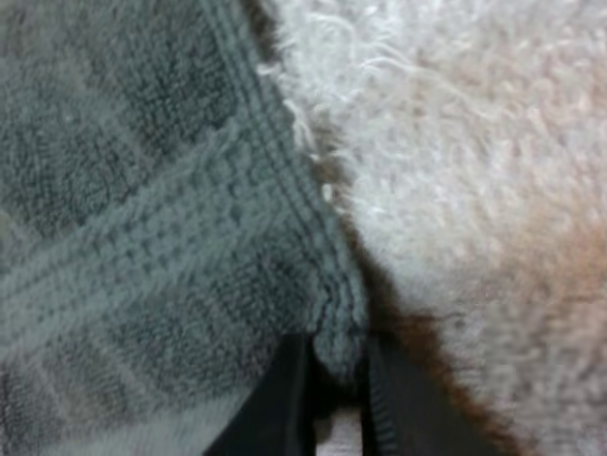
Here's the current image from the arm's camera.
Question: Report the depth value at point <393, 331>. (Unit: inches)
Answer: 4.2 in

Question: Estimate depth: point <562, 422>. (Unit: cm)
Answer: 9.0 cm

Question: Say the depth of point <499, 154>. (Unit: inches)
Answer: 3.2 in

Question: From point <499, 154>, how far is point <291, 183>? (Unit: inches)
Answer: 1.5 in

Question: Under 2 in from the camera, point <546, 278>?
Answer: Nope

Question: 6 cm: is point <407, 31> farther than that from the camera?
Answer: Yep

